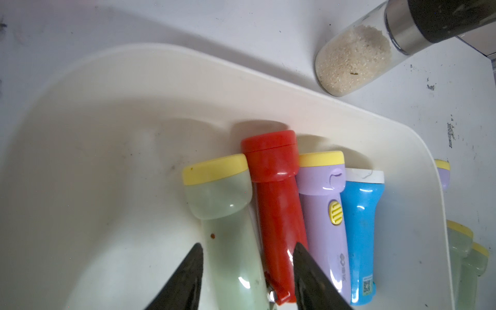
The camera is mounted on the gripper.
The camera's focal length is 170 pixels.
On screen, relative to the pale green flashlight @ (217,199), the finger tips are lower.
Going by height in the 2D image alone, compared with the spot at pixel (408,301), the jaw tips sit higher.
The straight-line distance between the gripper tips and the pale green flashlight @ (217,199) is 3.4 centimeters.
